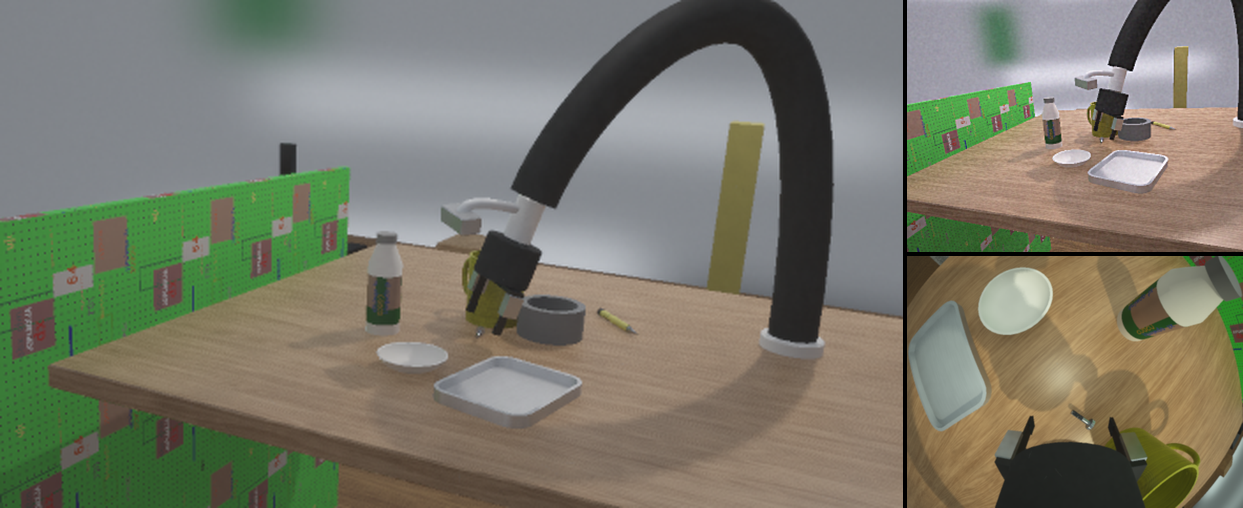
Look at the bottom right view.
(1) What is the Euclidean distance between the bolt located at x=1089, y=423 and the tray located at x=947, y=367?
A) 20 cm B) 10 cm
Solution: A)
(2) What is the Euclidean distance between the spot at pixel x=1223, y=442 and the spot at pixel x=970, y=366?
A) 63 cm B) 119 cm C) 34 cm
Solution: A)
(3) What is the Euclidean distance between the bottle located at x=1179, y=300 and the mug located at x=1163, y=469?
A) 13 cm B) 23 cm
Solution: A)
(4) What is the Euclidean distance between the spot at pixel x=1097, y=293 and the bowl located at x=1015, y=301?
A) 4 cm B) 11 cm C) 18 cm D) 6 cm
Solution: B)
(5) What is the Euclidean distance between the spot at pixel x=1131, y=319 and the spot at pixel x=1109, y=315?
A) 3 cm B) 1 cm C) 2 cm D) 4 cm
Solution: D)
(6) What is the Euclidean distance between the spot at pixel x=1122, y=350 and the spot at pixel x=1151, y=346?
A) 5 cm B) 13 cm C) 21 cm D) 8 cm
Solution: A)
